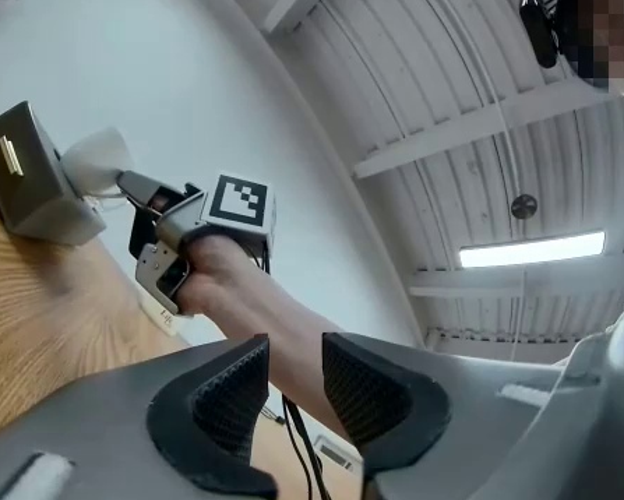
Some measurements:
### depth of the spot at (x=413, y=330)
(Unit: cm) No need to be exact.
approx. 287 centimetres

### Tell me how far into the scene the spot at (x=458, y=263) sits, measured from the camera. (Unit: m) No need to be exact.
approx. 2.38 metres

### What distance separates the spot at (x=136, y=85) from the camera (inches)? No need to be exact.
approx. 33 inches

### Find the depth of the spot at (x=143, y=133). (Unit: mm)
approx. 927 millimetres

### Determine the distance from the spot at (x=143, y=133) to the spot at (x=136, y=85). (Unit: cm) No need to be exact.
approx. 38 centimetres

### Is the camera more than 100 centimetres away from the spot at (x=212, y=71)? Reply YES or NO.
YES

